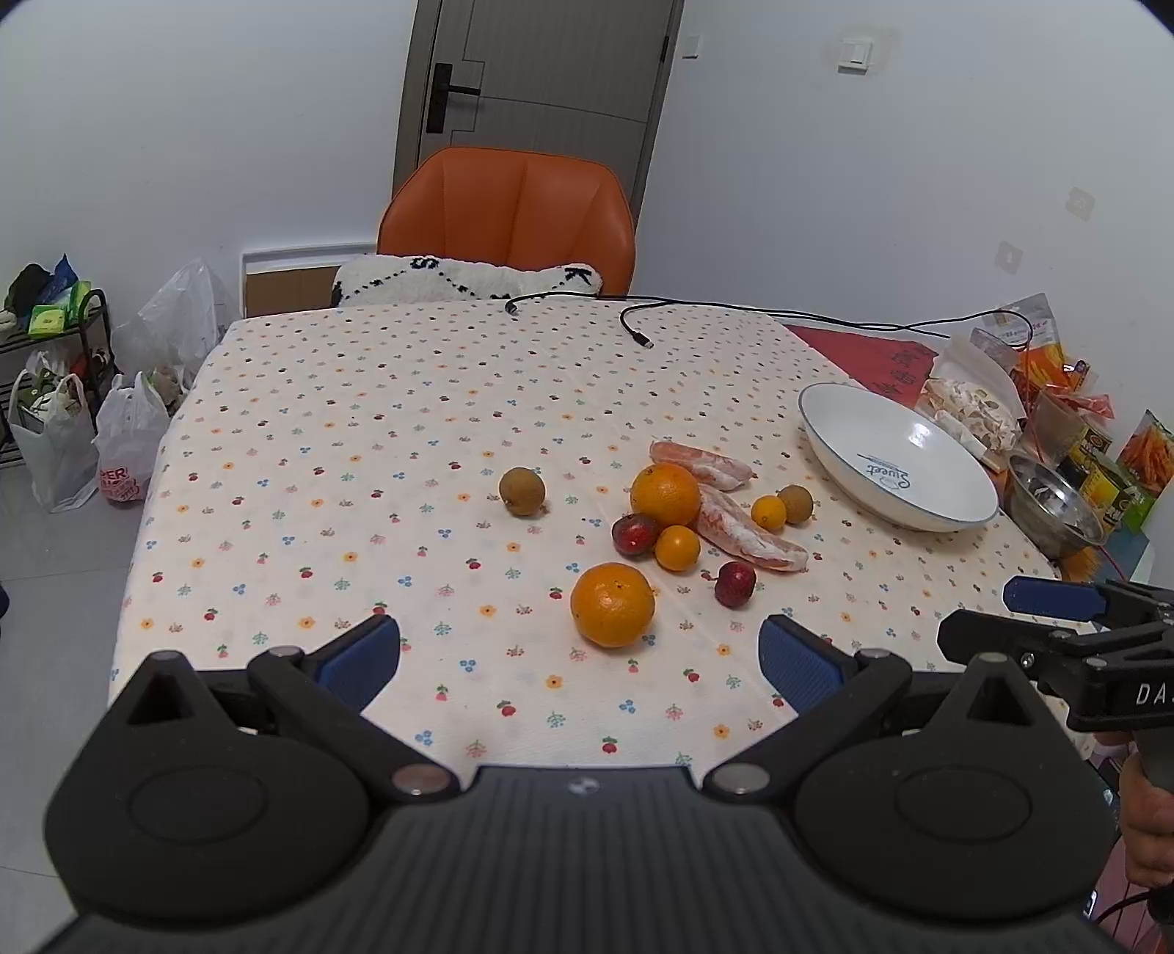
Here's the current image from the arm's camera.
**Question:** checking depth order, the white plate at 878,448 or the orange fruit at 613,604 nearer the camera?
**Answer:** orange fruit

